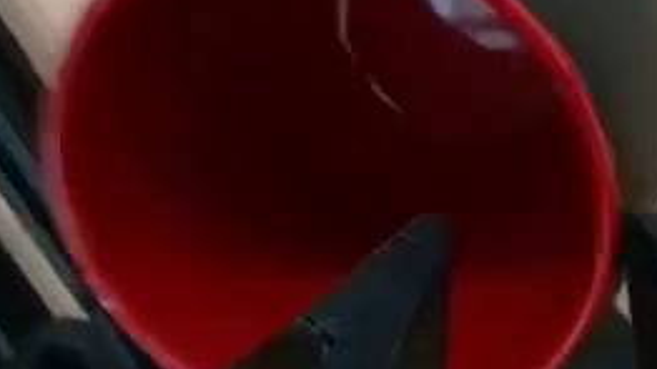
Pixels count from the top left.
The point at x=542, y=111 is at a depth of 190 mm.
The point at x=515, y=81 is at a depth of 190 mm.
The point at x=435, y=84 is at a depth of 197 mm.
The point at x=104, y=357 is at a depth of 285 mm.
